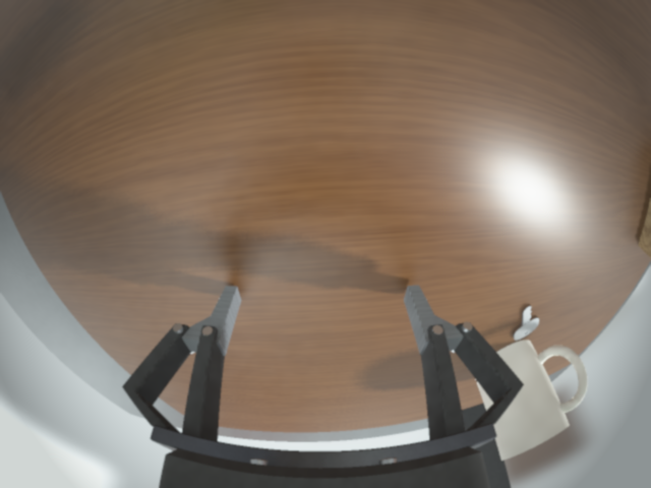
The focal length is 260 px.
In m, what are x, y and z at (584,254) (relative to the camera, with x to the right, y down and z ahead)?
(0.200, 0.008, 0.124)

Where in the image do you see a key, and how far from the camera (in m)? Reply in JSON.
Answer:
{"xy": [526, 323], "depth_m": 0.160}

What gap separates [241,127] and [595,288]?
13.01 inches

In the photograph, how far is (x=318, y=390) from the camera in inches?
8.04

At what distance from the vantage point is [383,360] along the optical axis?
0.570ft

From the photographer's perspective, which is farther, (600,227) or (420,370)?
(420,370)

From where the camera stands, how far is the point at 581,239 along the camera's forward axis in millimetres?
115

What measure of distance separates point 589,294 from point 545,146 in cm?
21.2

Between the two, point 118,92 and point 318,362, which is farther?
point 318,362

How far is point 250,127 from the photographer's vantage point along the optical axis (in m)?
0.079

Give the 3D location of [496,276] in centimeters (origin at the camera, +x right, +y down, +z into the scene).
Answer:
(10.2, 1.9, 12.8)

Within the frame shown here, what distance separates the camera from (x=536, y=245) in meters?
0.116

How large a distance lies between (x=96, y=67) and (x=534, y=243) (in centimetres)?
23.4

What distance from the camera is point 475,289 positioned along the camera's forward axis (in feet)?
0.435

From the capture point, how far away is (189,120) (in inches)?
2.96

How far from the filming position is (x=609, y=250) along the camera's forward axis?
12.5 cm

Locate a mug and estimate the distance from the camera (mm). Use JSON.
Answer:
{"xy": [534, 399], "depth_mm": 137}
